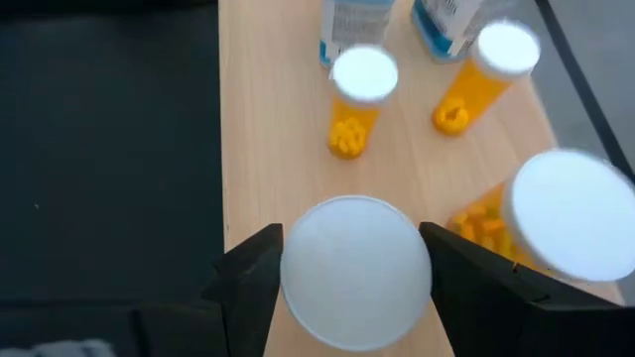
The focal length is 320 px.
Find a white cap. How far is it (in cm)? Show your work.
Position in the image: (570, 193)
Opposite edges: (569, 150), (569, 277)
Apparent span = 277 - 150 = 127 px
Physical span ≈ 4.4 cm
Distance from the camera = focal length × physical span / apparent span = 320 × 4.4 / 127 = 11.1 cm
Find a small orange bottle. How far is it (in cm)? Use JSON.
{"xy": [501, 60], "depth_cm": 13.3}
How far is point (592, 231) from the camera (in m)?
0.10
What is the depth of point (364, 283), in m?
0.10
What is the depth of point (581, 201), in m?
0.11
